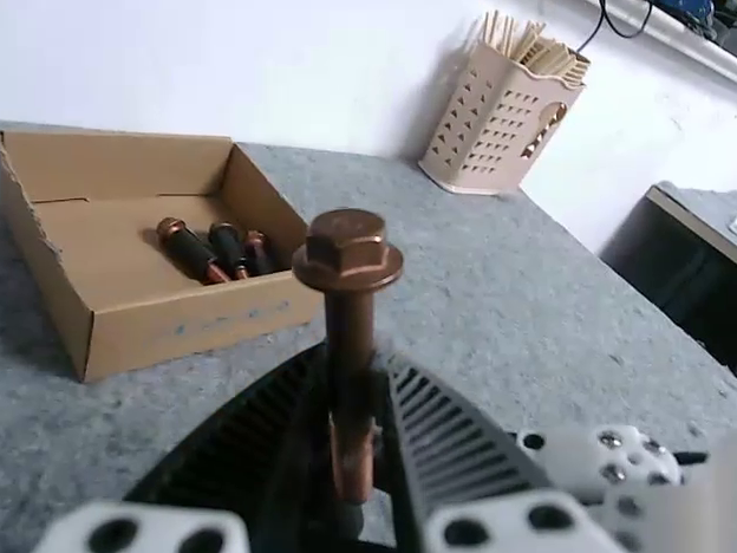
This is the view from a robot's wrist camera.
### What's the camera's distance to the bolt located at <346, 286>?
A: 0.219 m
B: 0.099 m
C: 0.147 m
B

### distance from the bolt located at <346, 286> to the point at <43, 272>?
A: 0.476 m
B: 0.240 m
B

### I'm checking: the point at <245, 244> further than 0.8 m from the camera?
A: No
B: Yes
A

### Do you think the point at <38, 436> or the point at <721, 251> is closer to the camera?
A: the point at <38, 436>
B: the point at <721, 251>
A

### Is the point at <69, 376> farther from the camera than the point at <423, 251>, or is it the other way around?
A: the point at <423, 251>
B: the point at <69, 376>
A

